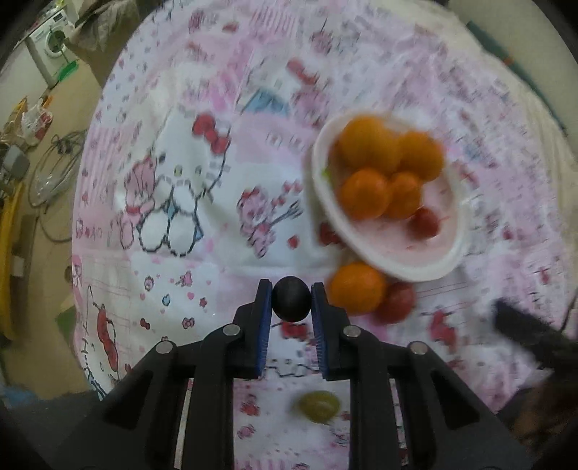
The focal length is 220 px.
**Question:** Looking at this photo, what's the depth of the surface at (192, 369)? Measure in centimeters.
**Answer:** It's 6.6 centimeters away.

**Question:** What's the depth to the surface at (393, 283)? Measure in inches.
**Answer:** It's about 6.8 inches away.

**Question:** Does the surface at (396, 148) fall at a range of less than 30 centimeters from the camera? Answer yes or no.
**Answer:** yes

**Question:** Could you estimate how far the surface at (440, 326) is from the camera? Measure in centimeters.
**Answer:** I'd say 17.7 centimeters.

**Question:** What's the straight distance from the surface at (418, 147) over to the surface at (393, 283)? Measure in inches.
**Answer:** Estimated: 5.5 inches.

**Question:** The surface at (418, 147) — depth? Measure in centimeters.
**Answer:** That's 19.1 centimeters.

